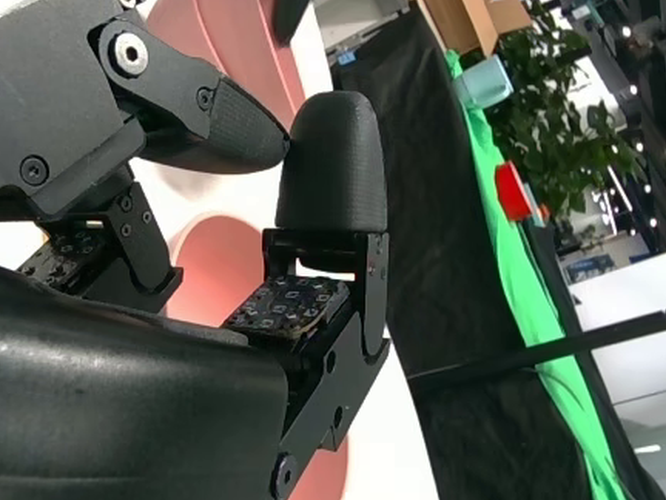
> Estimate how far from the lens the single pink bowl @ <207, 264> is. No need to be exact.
11 inches
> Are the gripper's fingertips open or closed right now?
Closed, or nearly so
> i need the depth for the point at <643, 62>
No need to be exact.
183 inches
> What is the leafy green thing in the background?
It is a plant with lots of green leaves.
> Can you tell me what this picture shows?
A black robotic gripper is seen up close over a white surface with pink items, with black and bright green fabric, a leafy plant and an indoor space in the background.
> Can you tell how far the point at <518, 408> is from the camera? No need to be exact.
35 inches
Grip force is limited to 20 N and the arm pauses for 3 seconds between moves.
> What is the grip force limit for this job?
The grip force limit is 20 N.
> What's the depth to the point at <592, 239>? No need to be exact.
190 inches
